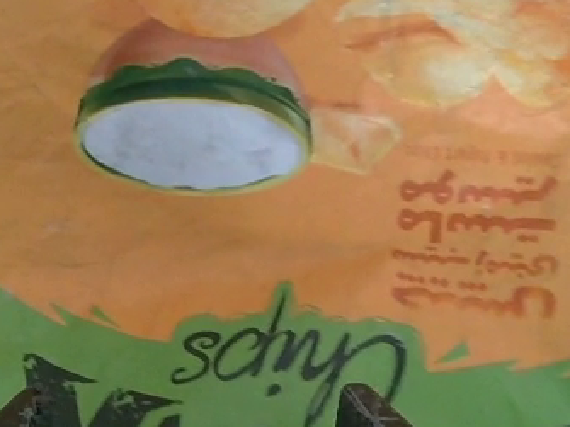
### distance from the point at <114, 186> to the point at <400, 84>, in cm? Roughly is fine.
roughly 5 cm

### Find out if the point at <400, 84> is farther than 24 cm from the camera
no

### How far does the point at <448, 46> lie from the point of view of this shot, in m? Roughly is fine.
roughly 0.12 m

